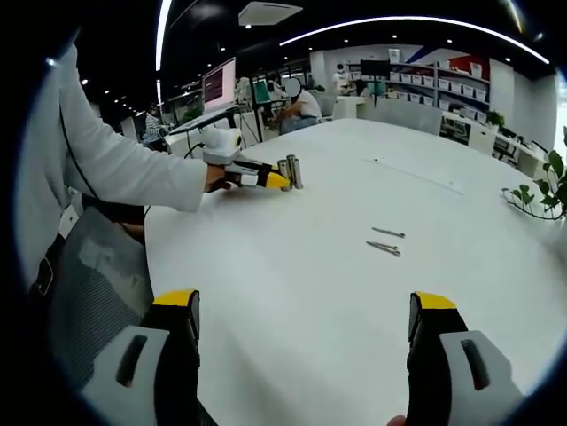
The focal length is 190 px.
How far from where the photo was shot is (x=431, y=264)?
197 mm

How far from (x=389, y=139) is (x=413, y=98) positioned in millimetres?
4627

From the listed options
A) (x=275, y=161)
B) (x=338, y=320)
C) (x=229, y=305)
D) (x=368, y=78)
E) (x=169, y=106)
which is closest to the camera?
(x=338, y=320)

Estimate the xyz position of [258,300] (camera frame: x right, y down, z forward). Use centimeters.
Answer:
(-4.3, 10.1, 20.1)

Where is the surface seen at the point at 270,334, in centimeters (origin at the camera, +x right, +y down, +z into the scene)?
(-2.5, 12.5, 16.5)

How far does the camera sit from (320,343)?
0.152m

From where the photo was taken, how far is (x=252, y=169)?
14.26 inches

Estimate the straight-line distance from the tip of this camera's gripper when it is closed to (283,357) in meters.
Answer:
0.081

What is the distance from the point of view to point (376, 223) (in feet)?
0.914

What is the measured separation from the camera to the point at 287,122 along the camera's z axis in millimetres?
2056

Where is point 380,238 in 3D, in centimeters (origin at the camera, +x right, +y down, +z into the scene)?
(12.5, 3.5, 25.3)

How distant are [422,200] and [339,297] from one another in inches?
10.32

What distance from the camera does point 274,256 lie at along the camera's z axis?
0.253 metres

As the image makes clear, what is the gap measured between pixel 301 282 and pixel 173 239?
10.48 inches

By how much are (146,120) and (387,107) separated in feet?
11.721

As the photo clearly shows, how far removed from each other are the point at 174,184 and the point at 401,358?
43.3 cm

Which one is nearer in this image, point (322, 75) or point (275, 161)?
point (275, 161)

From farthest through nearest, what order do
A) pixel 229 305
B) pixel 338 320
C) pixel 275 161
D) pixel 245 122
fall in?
pixel 245 122 → pixel 275 161 → pixel 229 305 → pixel 338 320

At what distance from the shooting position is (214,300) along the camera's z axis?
20.3cm

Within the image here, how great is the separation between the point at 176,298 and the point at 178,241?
29.2 centimetres

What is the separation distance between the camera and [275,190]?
15.73 inches

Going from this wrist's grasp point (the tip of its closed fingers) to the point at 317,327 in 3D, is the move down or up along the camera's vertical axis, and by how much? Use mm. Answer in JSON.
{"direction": "down", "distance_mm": 54}

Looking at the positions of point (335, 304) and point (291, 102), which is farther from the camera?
point (291, 102)

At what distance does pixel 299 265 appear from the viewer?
236 millimetres

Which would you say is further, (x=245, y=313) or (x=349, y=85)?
(x=349, y=85)

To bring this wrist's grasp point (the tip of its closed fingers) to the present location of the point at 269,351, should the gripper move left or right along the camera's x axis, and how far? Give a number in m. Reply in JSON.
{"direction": "left", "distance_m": 0.029}

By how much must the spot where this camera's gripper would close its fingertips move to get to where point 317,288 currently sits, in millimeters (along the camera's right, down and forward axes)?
(22, 25, 80)
